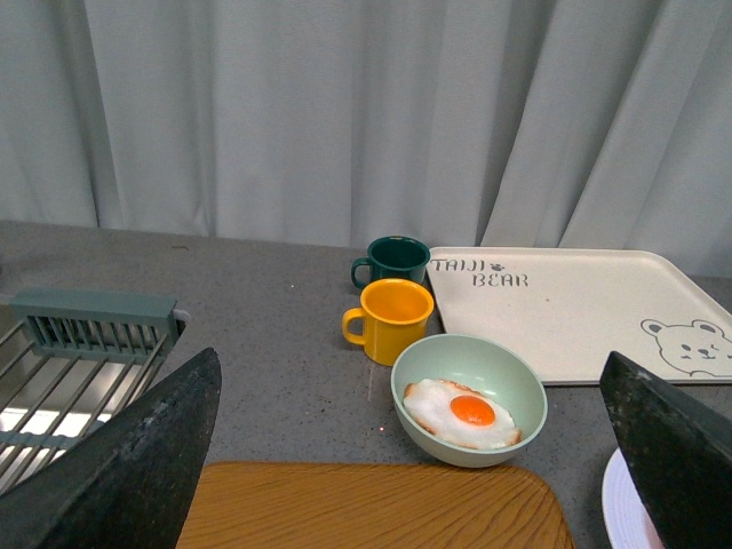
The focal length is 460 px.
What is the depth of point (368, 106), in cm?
58.5
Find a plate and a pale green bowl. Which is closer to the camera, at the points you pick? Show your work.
Plate: pixel (629, 525), depth ≈ 32.7 cm
Pale green bowl: pixel (476, 363), depth ≈ 44.3 cm
Compare the depths: 32.7 < 44.3
Answer: plate
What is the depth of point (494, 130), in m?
0.592
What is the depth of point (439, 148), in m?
0.598
